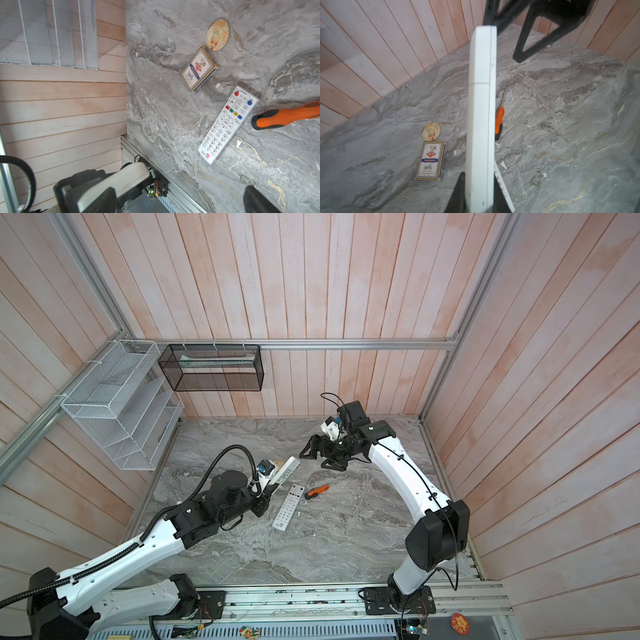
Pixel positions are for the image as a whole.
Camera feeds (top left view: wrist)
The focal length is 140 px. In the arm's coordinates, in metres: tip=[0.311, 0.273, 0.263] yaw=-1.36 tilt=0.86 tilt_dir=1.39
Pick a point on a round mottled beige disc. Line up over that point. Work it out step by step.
Round mottled beige disc: pixel (217, 34)
Where the gripper would land: (269, 129)
Offset right in the picture ≈ -0.116 m
Offset up in the picture ≈ 0.177 m
Picture right, in the arm's axes = (cos(yaw), sin(yaw)) = (cos(-1.36), sin(-1.36)) = (0.209, -0.978)
Picture up, in the arm's axes = (-sin(yaw), cos(yaw)) = (0.978, 0.209)
Move = offset right * picture right + offset up * picture up = -0.116 * (0.209, -0.978) + 0.177 * (0.978, 0.209) = (0.149, 0.150) m
New position = tip + move = (0.311, 0.273) + (0.149, 0.150) = (0.460, 0.423) m
Distance to move = sqrt(0.149^2 + 0.150^2) = 0.211 m
Lined up before the move (within 0.02 m)? 0.211 >= 0.02, so no
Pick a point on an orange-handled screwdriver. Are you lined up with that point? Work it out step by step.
Orange-handled screwdriver: pixel (290, 118)
Where the gripper would land: (269, 129)
Offset right in the picture ≈ 0.028 m
Offset up in the picture ≈ 0.024 m
Picture right, in the arm's axes = (cos(yaw), sin(yaw)) = (cos(-1.36), sin(-1.36)) = (0.209, -0.978)
Picture up, in the arm's axes = (-sin(yaw), cos(yaw)) = (0.978, 0.209)
Move = offset right * picture right + offset up * picture up = 0.028 * (0.209, -0.978) + 0.024 * (0.978, 0.209) = (0.029, -0.022) m
New position = tip + move = (0.311, 0.273) + (0.029, -0.022) = (0.340, 0.251) m
Distance to move = sqrt(0.029^2 + (-0.022)^2) = 0.036 m
Lined up (within 0.02 m)? 0.036 >= 0.02, so no
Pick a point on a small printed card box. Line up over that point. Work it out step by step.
Small printed card box: pixel (198, 68)
Where the gripper would land: (269, 129)
Offset right in the picture ≈ -0.158 m
Offset up in the picture ≈ 0.114 m
Picture right, in the arm's axes = (cos(yaw), sin(yaw)) = (cos(-1.36), sin(-1.36)) = (0.209, -0.978)
Picture up, in the arm's axes = (-sin(yaw), cos(yaw)) = (0.978, 0.209)
Move = offset right * picture right + offset up * picture up = -0.158 * (0.209, -0.978) + 0.114 * (0.978, 0.209) = (0.078, 0.178) m
New position = tip + move = (0.311, 0.273) + (0.078, 0.178) = (0.389, 0.451) m
Distance to move = sqrt(0.078^2 + 0.178^2) = 0.194 m
Lined up before the move (within 0.02 m)? 0.194 >= 0.02, so no
